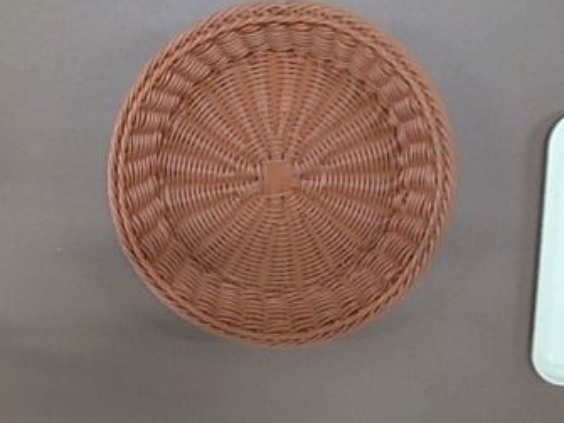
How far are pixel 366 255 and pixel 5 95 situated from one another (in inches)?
14.26

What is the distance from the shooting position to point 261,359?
642 millimetres

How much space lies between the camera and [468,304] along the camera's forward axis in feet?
2.095

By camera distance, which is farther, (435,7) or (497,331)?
(497,331)

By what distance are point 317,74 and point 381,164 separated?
0.098m

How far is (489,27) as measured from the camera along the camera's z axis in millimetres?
595

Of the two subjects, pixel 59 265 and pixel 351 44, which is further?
pixel 59 265

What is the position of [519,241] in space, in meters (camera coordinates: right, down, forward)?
(0.222, 0.029, 0.629)

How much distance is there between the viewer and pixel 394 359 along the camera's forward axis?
646mm

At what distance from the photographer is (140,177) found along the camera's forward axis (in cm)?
56.9

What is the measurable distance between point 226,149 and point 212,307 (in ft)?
0.471

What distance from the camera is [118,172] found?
21.54 inches

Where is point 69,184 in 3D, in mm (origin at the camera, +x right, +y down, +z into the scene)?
(-200, -25, 605)

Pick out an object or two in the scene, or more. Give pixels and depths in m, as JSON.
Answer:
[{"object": "woven basket", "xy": [283, 172], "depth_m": 0.596}]

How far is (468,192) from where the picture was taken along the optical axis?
619mm

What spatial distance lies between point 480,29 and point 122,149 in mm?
330

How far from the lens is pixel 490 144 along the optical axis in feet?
2.009

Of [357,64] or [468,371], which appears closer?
[357,64]
